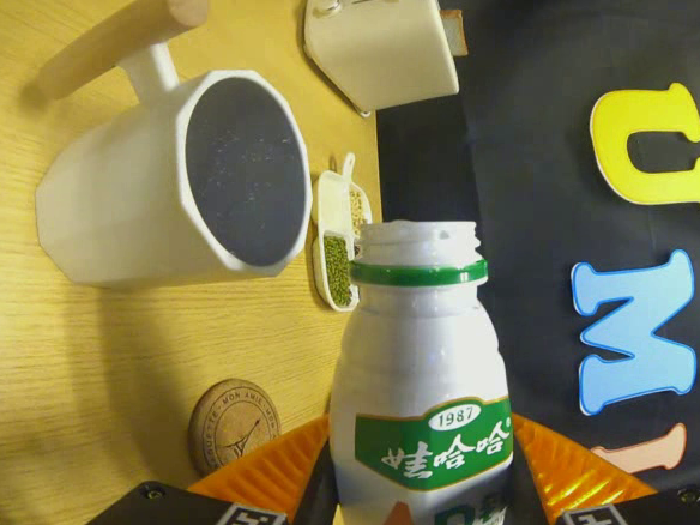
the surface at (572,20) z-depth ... 56.0 cm
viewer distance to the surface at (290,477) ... 9.8 cm
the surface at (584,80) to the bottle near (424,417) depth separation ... 48.3 cm
